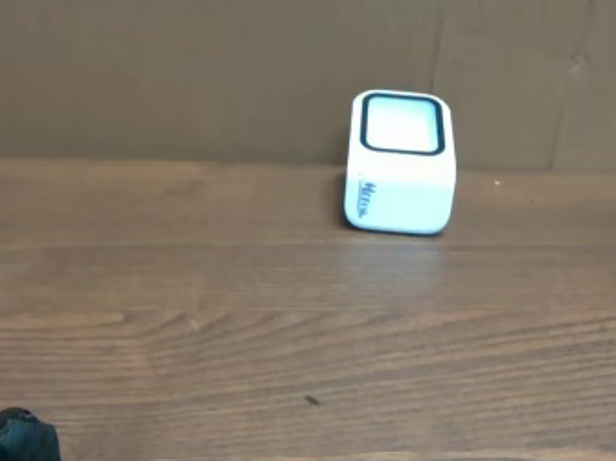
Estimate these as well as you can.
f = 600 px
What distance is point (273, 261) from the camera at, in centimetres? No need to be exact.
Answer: 46
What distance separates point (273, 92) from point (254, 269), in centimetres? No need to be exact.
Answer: 22
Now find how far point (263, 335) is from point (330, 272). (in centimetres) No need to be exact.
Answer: 9
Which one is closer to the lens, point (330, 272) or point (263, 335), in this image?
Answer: point (263, 335)
